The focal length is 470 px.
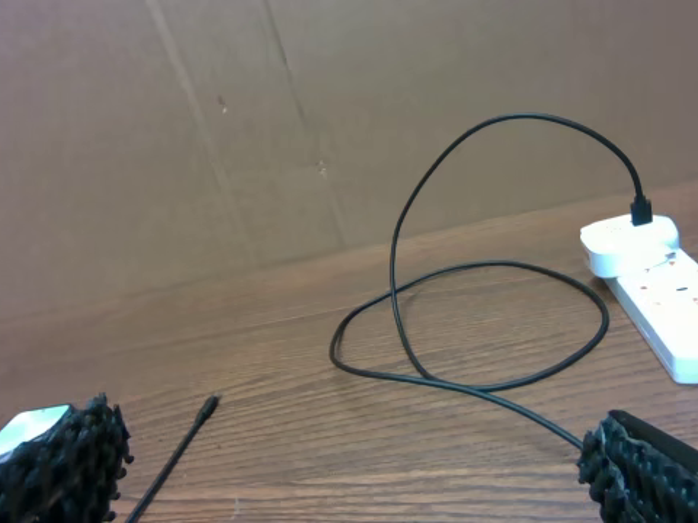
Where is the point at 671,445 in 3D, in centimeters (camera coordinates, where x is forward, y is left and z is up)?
(7.4, -5.3, -3.0)

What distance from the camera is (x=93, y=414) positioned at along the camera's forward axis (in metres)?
0.09

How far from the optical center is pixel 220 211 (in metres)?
0.67

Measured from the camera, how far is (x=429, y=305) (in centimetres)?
47.0

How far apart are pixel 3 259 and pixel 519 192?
80.3 cm

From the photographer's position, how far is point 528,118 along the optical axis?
54.1 centimetres

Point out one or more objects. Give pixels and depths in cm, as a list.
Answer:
- charger (628, 247): 36.1 cm
- socket (679, 298): 32.8 cm

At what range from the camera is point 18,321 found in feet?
2.68

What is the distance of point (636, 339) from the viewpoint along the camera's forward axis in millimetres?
342

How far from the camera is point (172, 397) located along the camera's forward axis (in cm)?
46.7

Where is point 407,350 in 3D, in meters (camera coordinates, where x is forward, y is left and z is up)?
(0.411, -0.052, -0.078)

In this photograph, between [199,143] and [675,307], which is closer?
[675,307]

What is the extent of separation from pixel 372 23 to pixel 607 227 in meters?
0.34

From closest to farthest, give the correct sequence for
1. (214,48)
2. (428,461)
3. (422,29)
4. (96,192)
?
1. (428,461)
2. (422,29)
3. (214,48)
4. (96,192)

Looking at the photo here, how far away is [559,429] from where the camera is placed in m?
0.29

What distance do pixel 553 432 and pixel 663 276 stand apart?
0.16 meters

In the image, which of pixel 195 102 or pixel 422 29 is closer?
pixel 422 29

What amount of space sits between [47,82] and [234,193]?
11.19 inches
